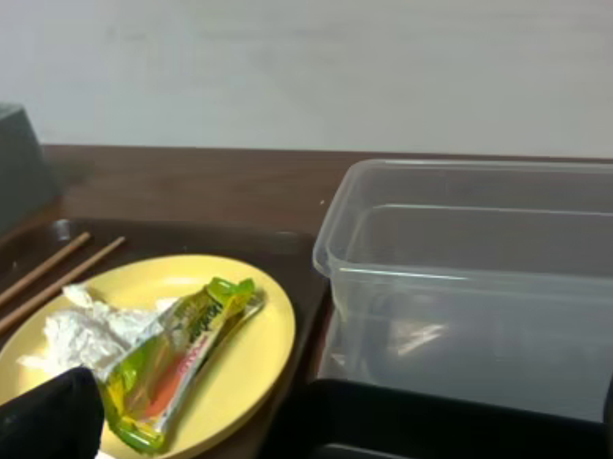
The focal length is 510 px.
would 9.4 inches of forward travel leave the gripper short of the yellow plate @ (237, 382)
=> No
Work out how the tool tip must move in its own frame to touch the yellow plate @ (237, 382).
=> Left 2.6 inches, then down 5.8 inches, then forward 6.8 inches
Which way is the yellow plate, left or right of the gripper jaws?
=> left
